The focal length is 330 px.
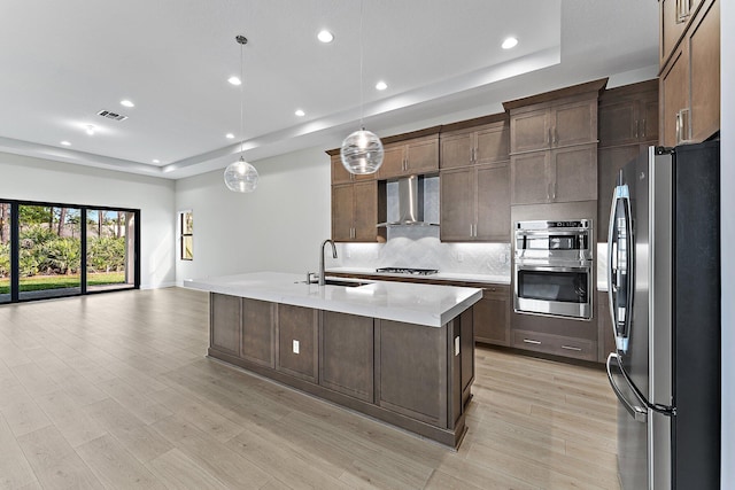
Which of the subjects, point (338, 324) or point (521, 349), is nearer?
point (338, 324)

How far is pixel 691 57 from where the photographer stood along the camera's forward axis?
172cm

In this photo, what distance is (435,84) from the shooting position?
13.6 feet

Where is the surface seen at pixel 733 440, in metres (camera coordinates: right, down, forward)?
(1.26, 0.67, 1.12)

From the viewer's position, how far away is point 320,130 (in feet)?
17.6

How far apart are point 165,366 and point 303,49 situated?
142 inches

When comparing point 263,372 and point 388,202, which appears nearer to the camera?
point 263,372

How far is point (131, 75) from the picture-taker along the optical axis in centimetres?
391

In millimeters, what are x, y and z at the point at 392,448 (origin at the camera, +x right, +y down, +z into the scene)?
(157, 1289, 2062)

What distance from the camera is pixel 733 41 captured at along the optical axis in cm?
128

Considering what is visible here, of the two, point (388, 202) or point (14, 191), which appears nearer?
point (388, 202)

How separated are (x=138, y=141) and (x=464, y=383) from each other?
7.40m

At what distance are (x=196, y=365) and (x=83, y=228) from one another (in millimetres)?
6835

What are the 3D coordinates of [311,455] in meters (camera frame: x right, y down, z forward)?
(-0.34, 1.29, 2.00)

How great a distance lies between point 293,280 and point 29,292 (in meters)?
7.63

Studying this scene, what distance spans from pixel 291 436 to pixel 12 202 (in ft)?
28.0

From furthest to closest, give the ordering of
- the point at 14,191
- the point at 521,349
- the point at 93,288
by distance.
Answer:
the point at 93,288 → the point at 14,191 → the point at 521,349

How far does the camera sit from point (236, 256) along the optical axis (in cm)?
787

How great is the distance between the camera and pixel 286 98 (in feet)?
15.0

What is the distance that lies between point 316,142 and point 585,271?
15.5 feet

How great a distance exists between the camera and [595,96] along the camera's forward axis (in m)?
3.30

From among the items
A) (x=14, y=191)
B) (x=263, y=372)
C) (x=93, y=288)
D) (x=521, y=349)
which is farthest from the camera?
(x=93, y=288)

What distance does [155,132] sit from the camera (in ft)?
19.7
